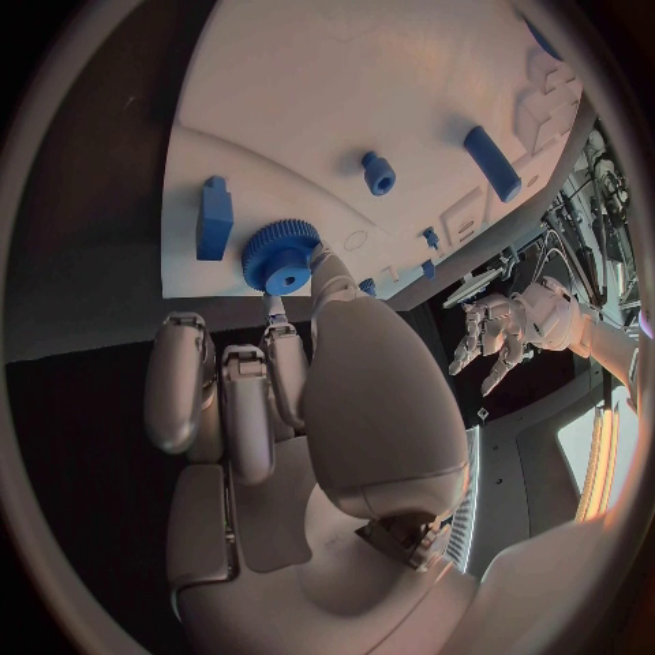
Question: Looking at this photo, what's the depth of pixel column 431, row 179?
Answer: 10.3 cm

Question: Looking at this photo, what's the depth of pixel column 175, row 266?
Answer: 9.7 cm

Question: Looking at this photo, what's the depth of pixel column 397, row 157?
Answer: 7.8 cm

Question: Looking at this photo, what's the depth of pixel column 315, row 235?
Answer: 12.1 cm

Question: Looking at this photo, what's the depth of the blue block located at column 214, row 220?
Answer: 5.9 cm

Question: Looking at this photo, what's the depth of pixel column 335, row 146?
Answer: 6.4 cm

